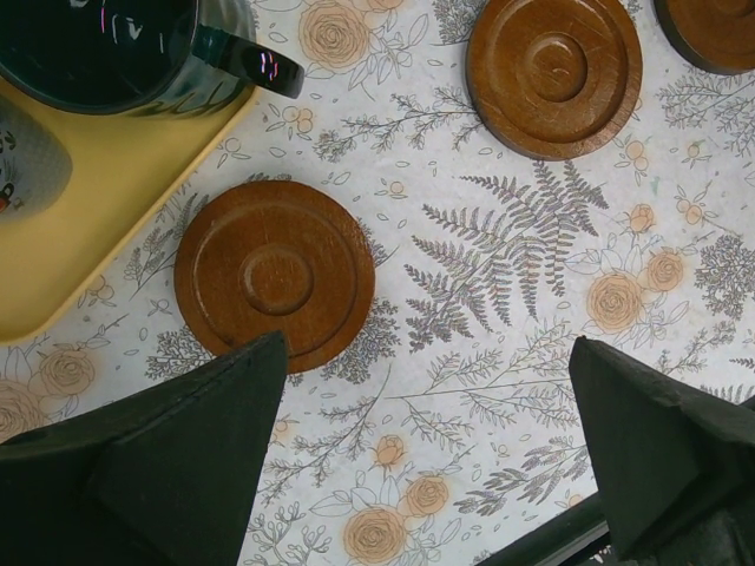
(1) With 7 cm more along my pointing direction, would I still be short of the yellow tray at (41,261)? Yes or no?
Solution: Yes
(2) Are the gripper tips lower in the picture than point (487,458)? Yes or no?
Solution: No
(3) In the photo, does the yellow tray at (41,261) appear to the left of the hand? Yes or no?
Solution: Yes
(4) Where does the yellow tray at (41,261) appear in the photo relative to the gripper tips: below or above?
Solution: Above
